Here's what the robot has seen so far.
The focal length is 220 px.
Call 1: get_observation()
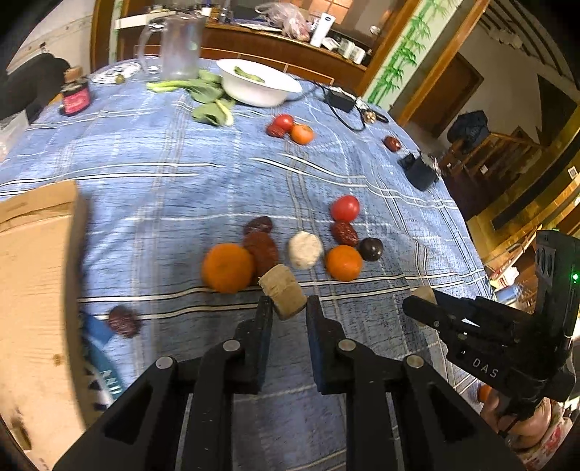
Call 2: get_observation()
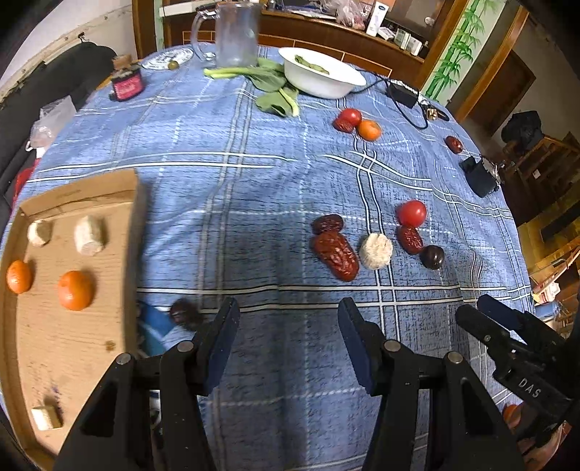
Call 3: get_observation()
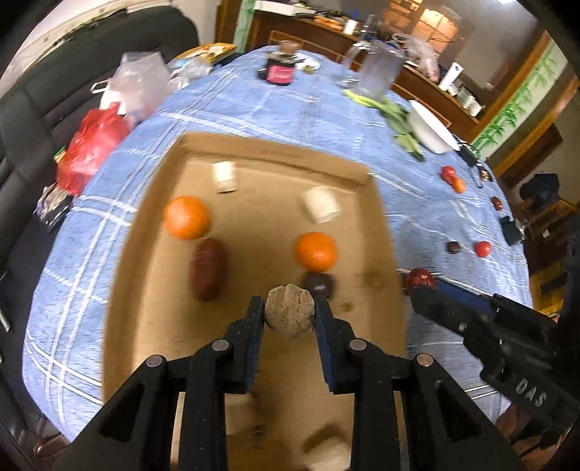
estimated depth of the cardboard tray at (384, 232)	19.6cm
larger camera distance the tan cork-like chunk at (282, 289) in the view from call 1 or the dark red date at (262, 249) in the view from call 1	the dark red date
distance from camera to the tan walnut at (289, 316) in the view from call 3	10.5cm
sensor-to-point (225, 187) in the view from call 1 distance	21.1cm
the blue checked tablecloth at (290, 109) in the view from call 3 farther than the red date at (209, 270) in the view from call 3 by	15.9cm
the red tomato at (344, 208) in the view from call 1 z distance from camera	22.7cm
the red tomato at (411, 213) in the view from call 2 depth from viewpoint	20.3cm
